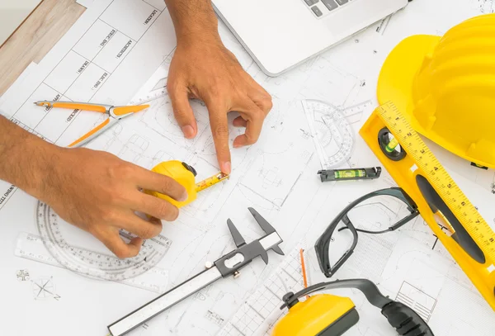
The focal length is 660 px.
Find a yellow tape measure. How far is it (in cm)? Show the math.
Location: (184, 180)
Edge pixels: (144, 191), (228, 177)
Apparent size = sqrt((228 - 144)**2 + (191 - 177)**2) = 85 px
True size ~ 9.4 cm
Depth = focal length * true size / apparent size = 660 * 9.4 / 85 = 73.0 cm
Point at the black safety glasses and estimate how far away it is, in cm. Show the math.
Location: (365, 222)
Edge pixels: (318, 257), (407, 194)
Apparent size = sqrt((407 - 318)**2 + (257 - 194)**2) = 109 px
True size ~ 13.0 cm
Depth = focal length * true size / apparent size = 660 * 13.0 / 109 = 78.7 cm
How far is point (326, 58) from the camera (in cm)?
87.0
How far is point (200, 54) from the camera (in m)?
0.801
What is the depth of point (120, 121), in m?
0.798
